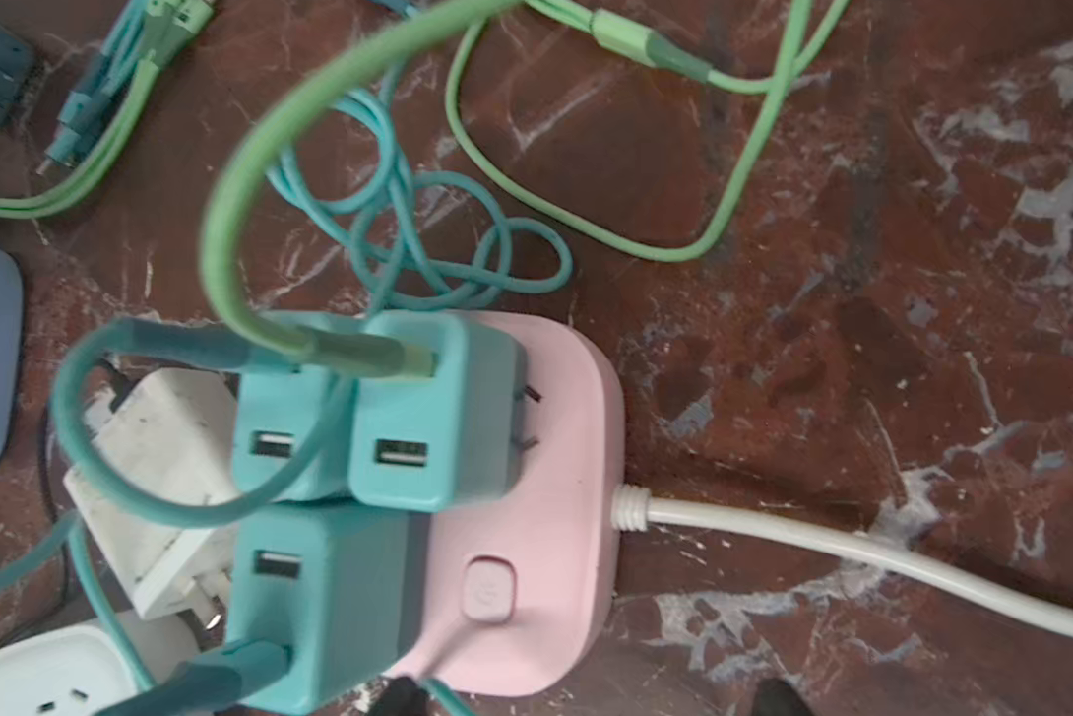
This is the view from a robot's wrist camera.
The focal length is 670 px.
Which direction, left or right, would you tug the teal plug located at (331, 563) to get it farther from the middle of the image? Left.
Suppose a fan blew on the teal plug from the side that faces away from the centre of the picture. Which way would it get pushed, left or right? Right.
